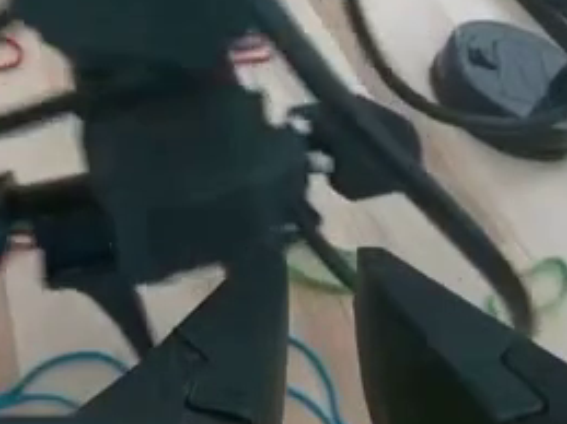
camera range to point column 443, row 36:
0.59 m
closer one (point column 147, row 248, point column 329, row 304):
point column 147, row 248
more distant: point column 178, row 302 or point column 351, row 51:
point column 351, row 51
